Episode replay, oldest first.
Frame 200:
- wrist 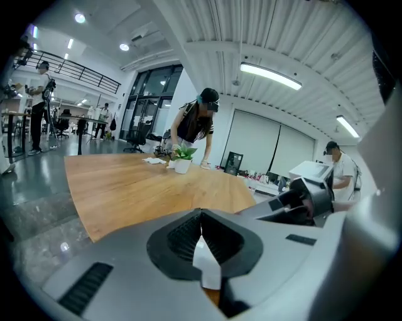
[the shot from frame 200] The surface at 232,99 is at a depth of 9.6 ft.
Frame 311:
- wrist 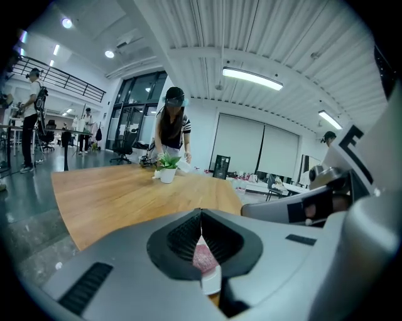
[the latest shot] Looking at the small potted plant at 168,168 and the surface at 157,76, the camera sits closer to the small potted plant at 168,168.
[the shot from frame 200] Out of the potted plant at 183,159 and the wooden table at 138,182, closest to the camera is the wooden table.
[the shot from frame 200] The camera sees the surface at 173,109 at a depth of 11.5 ft.
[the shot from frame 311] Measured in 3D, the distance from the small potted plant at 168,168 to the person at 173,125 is 1.9 ft.
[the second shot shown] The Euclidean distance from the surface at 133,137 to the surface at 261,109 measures 15.4 ft.
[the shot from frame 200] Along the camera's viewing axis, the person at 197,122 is 3.1 ft out.
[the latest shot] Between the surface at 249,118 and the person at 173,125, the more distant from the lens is the surface at 249,118.
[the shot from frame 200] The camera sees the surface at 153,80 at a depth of 13.8 ft.
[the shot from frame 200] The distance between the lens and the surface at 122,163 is 1.7 ft.
